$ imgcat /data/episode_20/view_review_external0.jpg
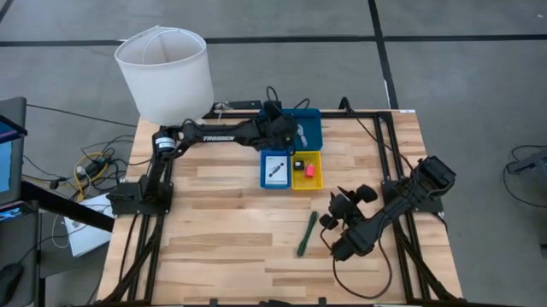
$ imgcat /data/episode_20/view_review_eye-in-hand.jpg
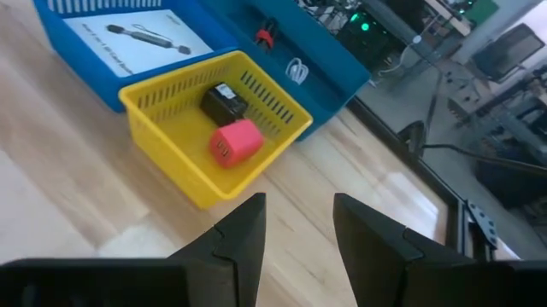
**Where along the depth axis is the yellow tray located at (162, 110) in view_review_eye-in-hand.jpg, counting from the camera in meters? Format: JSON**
{"value_m": 0.258}

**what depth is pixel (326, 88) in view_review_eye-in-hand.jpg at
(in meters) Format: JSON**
{"value_m": 0.474}

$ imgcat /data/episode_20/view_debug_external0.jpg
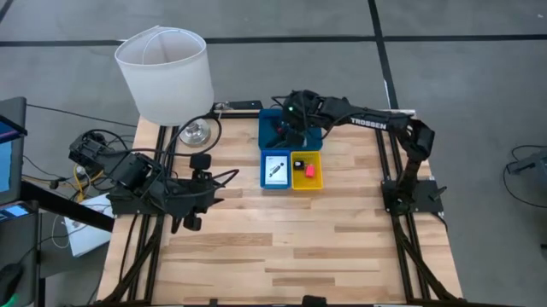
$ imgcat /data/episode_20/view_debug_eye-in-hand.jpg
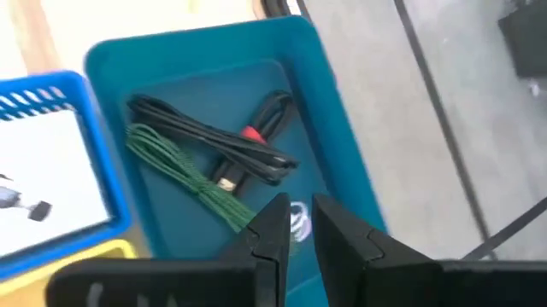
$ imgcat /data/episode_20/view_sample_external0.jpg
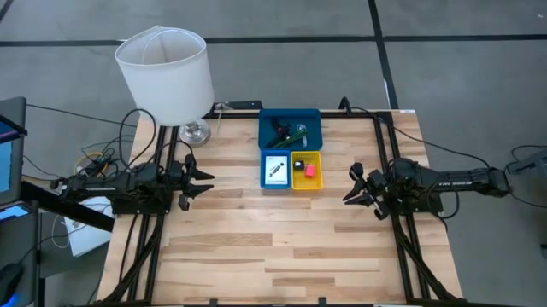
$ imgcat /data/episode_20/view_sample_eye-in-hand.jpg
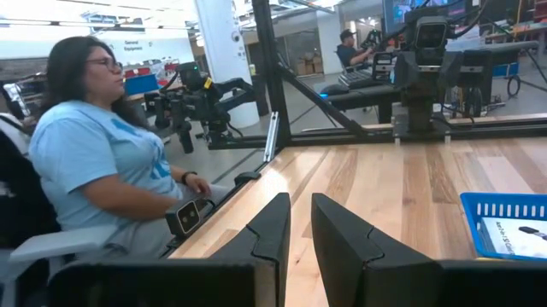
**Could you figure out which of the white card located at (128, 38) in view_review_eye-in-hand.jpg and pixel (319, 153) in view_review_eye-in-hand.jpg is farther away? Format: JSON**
{"value": "pixel (319, 153) in view_review_eye-in-hand.jpg"}

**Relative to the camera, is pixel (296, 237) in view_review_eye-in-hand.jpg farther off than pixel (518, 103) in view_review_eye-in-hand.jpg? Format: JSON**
{"value": false}

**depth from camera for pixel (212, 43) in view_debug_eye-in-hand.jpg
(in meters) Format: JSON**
{"value_m": 0.234}

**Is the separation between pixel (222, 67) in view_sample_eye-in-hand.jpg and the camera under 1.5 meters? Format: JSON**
{"value": false}

